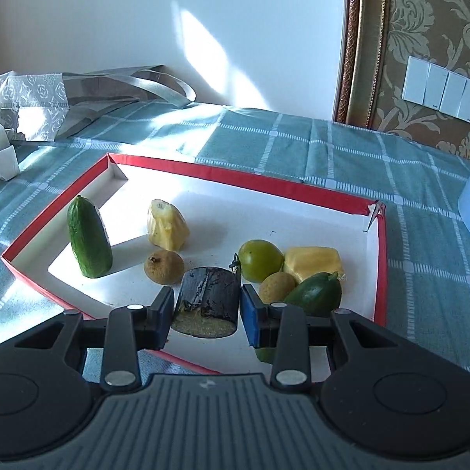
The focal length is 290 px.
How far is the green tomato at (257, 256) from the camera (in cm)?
22.6
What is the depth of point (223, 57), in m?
0.595
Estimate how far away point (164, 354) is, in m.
0.185
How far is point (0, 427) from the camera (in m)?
0.034
